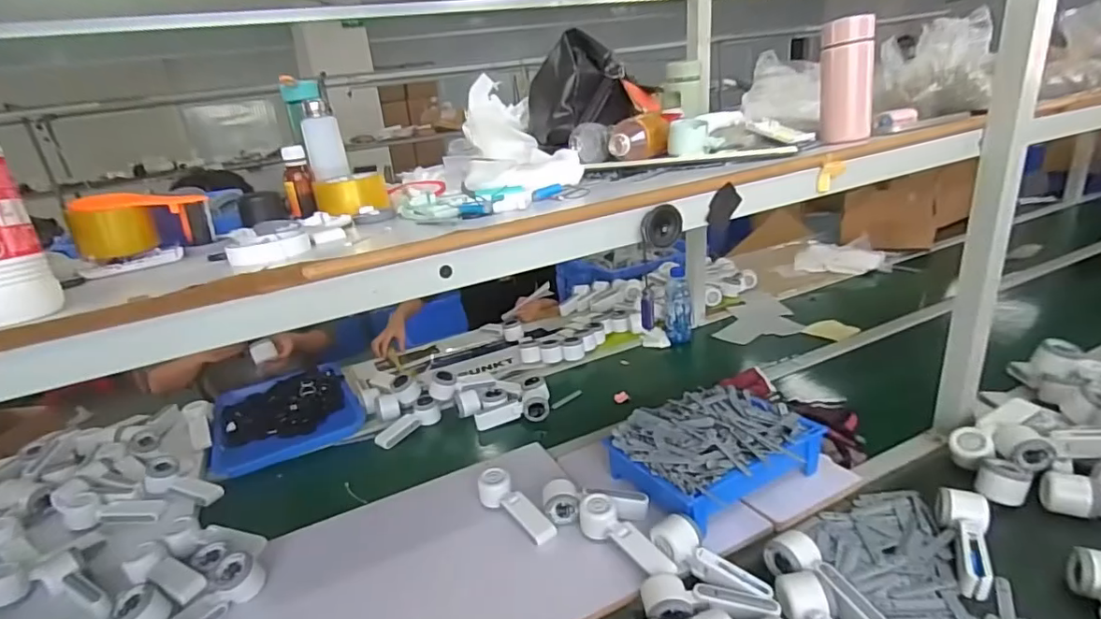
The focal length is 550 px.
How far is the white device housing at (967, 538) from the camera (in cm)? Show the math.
Opposite edges: (963, 490), (967, 599)
Physical size ~ 15.3 cm
Size in the image = sqrt((967 - 963)**2 + (599 - 490)**2) = 109 px
Depth = focal length * physical size / size in the image = 550 * 15.3 / 109 = 77.2 cm
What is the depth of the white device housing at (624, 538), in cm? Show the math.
Opposite edges: (584, 495), (657, 575)
Physical size ~ 16.1 cm
Size in the image = sqrt((657 - 584)**2 + (575 - 495)**2) = 108 px
Depth = focal length * physical size / size in the image = 550 * 16.1 / 108 = 82.0 cm
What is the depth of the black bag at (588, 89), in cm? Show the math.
Opposite edges: (527, 122), (626, 75)
Physical size ~ 19.8 cm
Size in the image = sqrt((626 - 527)**2 + (122 - 75)**2) = 110 px
Depth = focal length * physical size / size in the image = 550 * 19.8 / 110 = 99.0 cm
